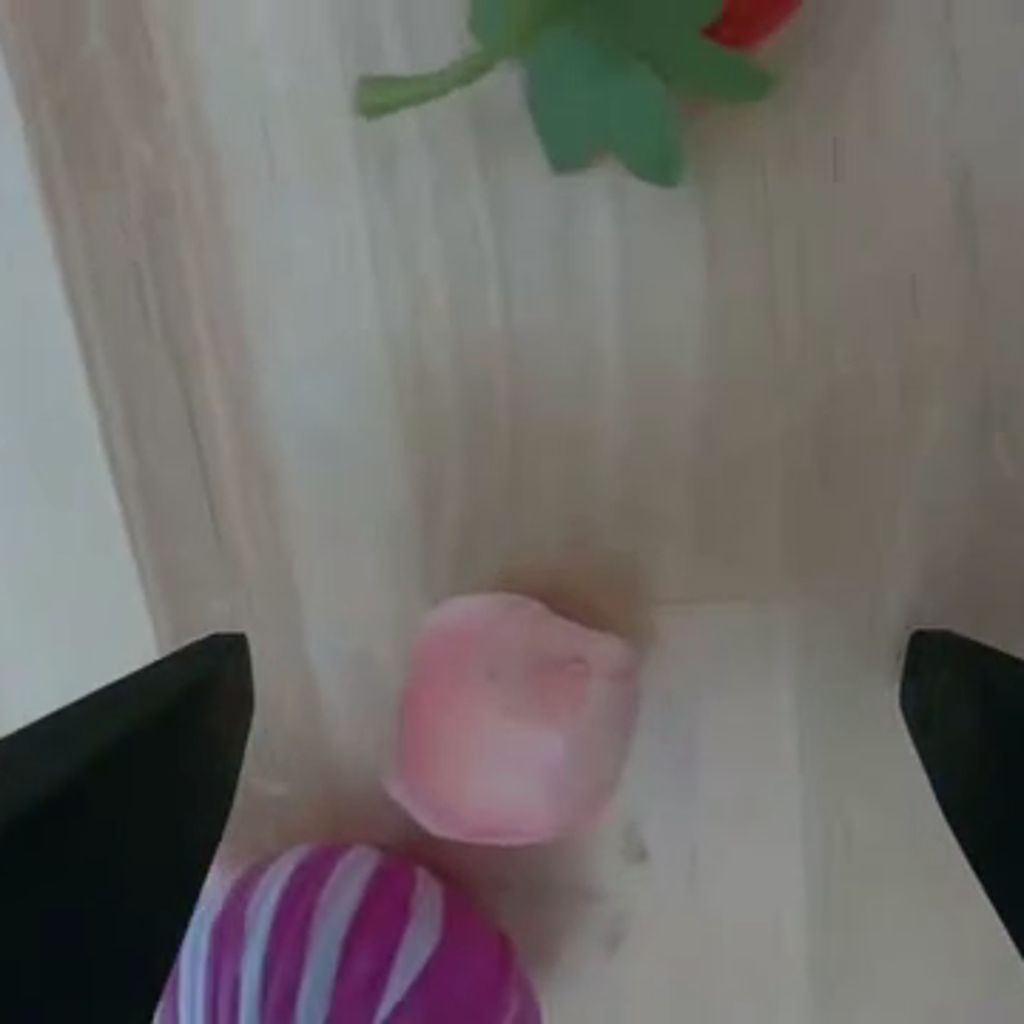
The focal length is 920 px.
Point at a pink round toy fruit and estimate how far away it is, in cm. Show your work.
Pixel: (524, 695)
Endpoints: (487, 842), (543, 606)
Span in the image = √((543 - 487)² + (842 - 606)²) = 243 px
Real span ≈ 2.9 cm
Distance = focal length · real span / span in the image = 920 · 2.9 / 243 = 11.0 cm
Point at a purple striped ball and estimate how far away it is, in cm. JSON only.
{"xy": [339, 940], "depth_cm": 11.3}
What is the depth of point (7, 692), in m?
0.15
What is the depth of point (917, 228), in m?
0.10
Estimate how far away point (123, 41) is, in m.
0.11
